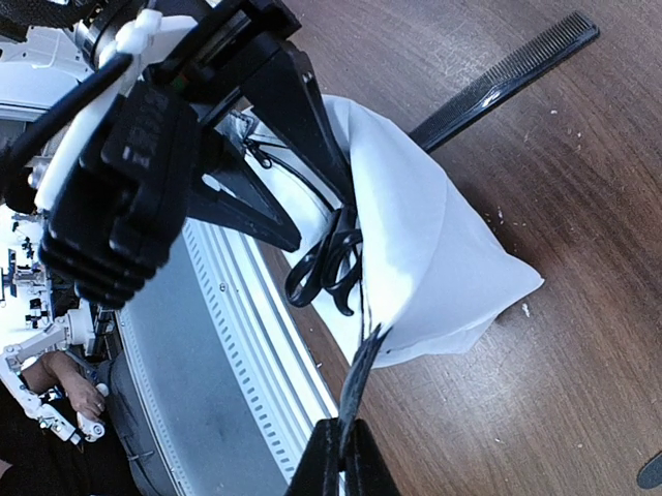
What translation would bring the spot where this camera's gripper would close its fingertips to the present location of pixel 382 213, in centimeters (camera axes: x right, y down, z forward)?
(1.3, -6.5, 1.8)

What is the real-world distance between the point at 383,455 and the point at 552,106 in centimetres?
29.0

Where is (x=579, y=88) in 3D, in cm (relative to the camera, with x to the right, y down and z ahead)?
(15.1, -9.8, 16.6)

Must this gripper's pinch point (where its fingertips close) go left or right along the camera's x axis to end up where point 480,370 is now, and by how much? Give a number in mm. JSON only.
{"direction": "right", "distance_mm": 94}

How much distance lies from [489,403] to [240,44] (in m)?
0.244

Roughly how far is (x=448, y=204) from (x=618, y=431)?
187mm

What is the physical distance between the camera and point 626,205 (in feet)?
0.502

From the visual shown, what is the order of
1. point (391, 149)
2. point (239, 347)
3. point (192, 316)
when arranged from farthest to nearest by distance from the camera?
point (192, 316) → point (239, 347) → point (391, 149)

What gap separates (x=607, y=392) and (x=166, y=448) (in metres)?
0.718

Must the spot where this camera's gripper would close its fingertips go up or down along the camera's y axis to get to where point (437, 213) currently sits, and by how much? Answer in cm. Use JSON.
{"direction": "up", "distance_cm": 6.5}

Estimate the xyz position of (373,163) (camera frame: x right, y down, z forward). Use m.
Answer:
(0.014, -0.030, 0.127)

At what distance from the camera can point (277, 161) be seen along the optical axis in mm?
176

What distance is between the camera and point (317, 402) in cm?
30.4

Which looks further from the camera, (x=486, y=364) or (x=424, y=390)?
(x=424, y=390)

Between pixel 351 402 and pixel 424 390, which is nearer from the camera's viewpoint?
pixel 351 402

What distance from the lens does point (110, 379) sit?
31.81 inches

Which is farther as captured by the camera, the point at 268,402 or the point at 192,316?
the point at 192,316

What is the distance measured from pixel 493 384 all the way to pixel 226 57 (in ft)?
0.768

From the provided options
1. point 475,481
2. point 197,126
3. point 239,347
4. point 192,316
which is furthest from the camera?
point 192,316

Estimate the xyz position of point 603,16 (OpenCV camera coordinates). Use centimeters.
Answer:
(17.4, -15.0, 14.7)

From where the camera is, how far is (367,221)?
11.1 centimetres

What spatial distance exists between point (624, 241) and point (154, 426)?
787 mm

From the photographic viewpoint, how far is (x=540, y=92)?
183mm

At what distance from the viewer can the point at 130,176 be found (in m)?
0.053

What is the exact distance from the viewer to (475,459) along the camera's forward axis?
8.15 inches

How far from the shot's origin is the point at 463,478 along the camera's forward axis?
0.211 meters

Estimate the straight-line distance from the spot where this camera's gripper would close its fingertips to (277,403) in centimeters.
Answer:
27.5
